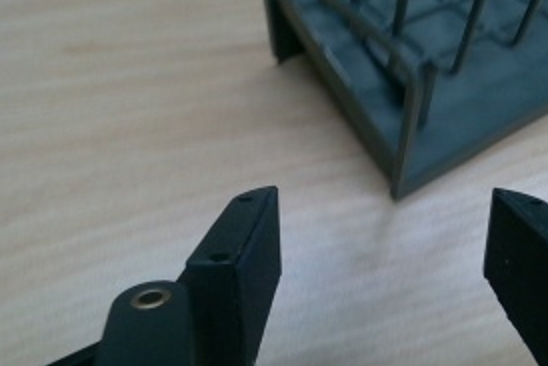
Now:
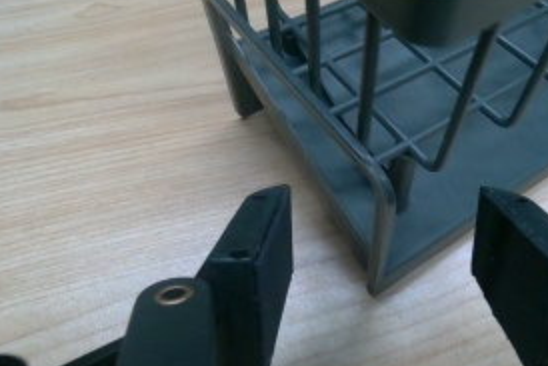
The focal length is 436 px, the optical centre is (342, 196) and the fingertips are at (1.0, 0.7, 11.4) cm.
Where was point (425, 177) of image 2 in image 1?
[441, 98]
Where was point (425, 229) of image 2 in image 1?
[443, 142]
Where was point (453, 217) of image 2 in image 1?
[468, 134]
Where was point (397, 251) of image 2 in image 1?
[418, 159]
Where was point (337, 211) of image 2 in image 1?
[366, 127]
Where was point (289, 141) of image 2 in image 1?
[324, 71]
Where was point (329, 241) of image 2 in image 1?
[356, 159]
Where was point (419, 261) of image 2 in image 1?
[437, 171]
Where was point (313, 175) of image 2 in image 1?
[342, 103]
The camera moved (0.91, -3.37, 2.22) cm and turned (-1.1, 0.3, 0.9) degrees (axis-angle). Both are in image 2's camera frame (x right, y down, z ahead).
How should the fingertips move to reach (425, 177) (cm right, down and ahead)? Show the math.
In image 1: (441, 98)
Lens distortion: small
Without the rotation = (441, 98) rotated by (1.1, -0.3, -0.9) degrees = (437, 88)
Parallax in y = 88 - 177 = -89 px
Pixels from centre = 88 - 196 = -108 px
Depth = (focal length · move down - pixels from centre · move ahead) / parallax = (436 · (-3.37) - (-108) · 2.22) / (-89) = (-1469.32 - (-239.76)) / (-89) = -1229.56 / (-89) = 13.8 cm
Right of the camera = (x - centre x) · depth / focal length = (425 - 342) · 13.8 / 436 = 2.6 cm
Down from the camera = (y - centre y) · depth / focal length = (177 - 196) · 13.8 / 436 = -0.6 cm
From the fingertips = (right, down, depth) - fingertips = (2.6, -0.6, 13.8) - (1.0, 0.7, 11.4) = (1.6, -1.3, 2.4) cm
Between the fingers? no
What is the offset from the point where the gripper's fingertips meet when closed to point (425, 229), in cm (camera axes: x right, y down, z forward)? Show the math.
In image 1: (443, 142)
Lens distortion: small
Without the rotation = (443, 142) rotated by (1.1, -0.3, -0.9) degrees = (440, 132)
Parallax in y = 132 - 229 = -97 px
Pixels from centre = 132 - 196 = -64 px
Depth = (focal length · move down - pixels from centre · move ahead) / parallax = (436 · (-3.37) - (-64) · 2.22) / (-97) = (-1469.32 - (-142.08)) / (-97) = -1327.24 / (-97) = 13.7 cm
Right of the camera = (x - centre x) · depth / focal length = (425 - 342) · 13.7 / 436 = 2.6 cm
Down from the camera = (y - centre y) · depth / focal length = (229 - 196) · 13.7 / 436 = 1.0 cm
From the fingertips = (right, down, depth) - fingertips = (2.6, 1.0, 13.7) - (1.0, 0.7, 11.4) = (1.6, 0.3, 2.3) cm
Between the fingers? no
